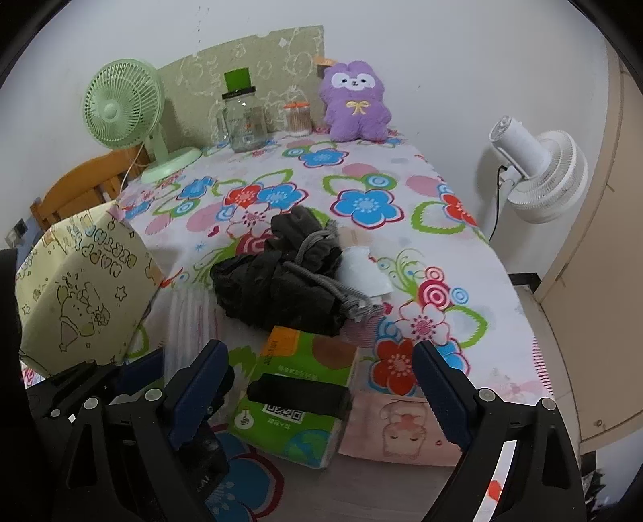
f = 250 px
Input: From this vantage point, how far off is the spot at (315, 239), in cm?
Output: 17.2 cm
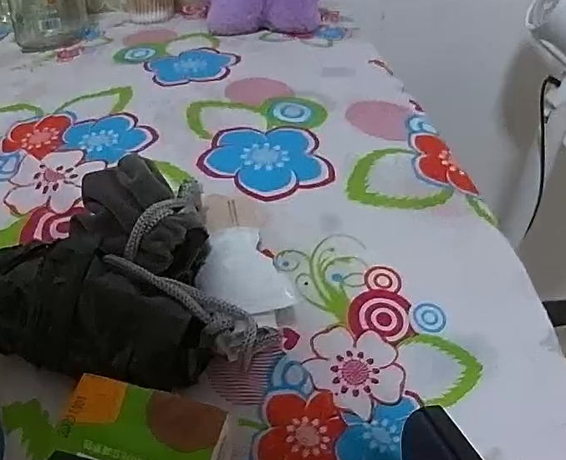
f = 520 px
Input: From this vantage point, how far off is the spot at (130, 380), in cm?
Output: 17.3 cm
